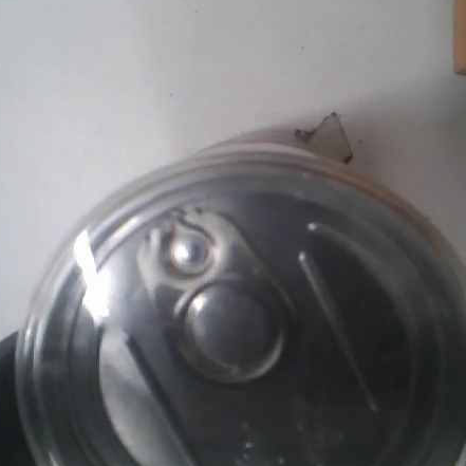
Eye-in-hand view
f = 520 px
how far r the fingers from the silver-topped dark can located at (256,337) 1.6 in
